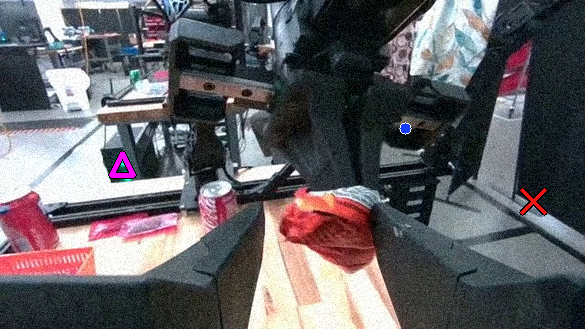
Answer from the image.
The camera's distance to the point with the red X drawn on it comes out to 75.6 inches.
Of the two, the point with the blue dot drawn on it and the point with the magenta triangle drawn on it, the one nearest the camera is the point with the blue dot drawn on it.
